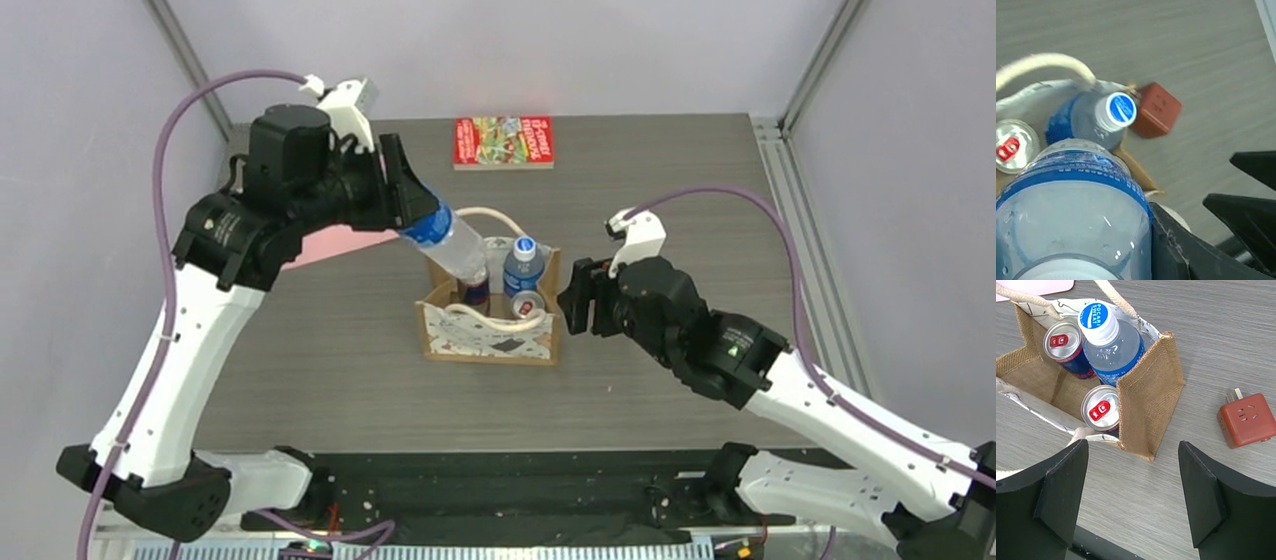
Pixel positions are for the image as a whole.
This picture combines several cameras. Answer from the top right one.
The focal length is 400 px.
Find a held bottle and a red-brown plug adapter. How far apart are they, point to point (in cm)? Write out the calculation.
Held bottle: at (1069, 213), depth ≈ 10.6 cm
Red-brown plug adapter: at (1153, 108), depth ≈ 53.8 cm
Offset in the image plane ≈ 12.3 cm
Depth offset = 53.8 − 10.6 = 43.2 cm
Total distance = √(offset in the image plane² + depth offset²) = √(12.3² + 43.2²) = 44.9 cm
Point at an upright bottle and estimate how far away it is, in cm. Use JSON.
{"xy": [1099, 111], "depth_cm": 34.6}
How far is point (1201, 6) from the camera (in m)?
0.676
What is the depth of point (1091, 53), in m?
0.573
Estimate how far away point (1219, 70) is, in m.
0.676
